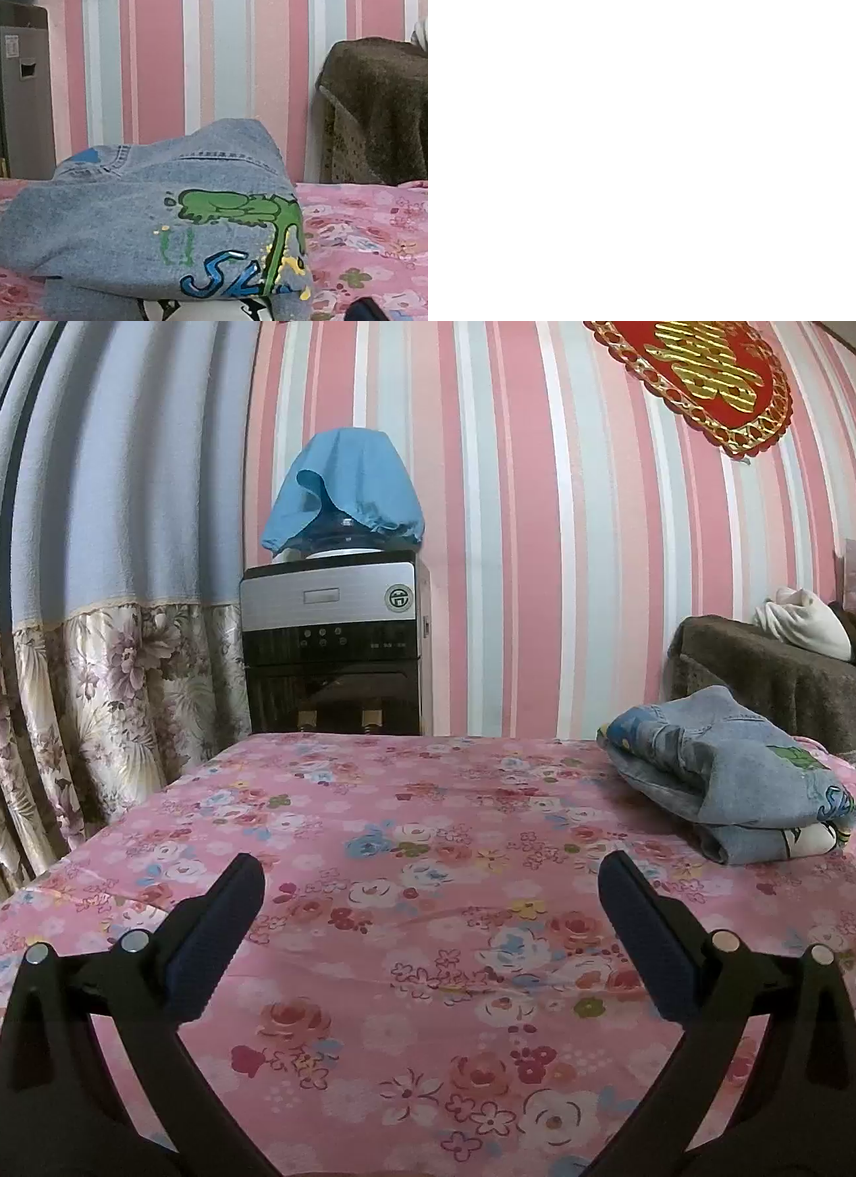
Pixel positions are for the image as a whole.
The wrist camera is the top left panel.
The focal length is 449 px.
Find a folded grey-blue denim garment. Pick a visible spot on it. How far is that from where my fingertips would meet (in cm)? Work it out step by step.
Where the fingertips would meet: pixel (161, 292), depth ≈ 12.9 cm
Folded grey-blue denim garment: pixel (157, 236), depth ≈ 28.2 cm
Forward = object depth - fingertip depth = 28.2 - 12.9 = 15.3 cm
Right of the fingertips ≈ -0.2 cm
Down from the fingertips ≈ 0.6 cm
Distance = √(forward² + right² + down²) = √(15.3² + (-0.2)² + 0.6²) = 15.3 cm
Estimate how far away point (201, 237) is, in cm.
27.6
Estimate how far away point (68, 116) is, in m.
1.124
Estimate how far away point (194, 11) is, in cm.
100.1
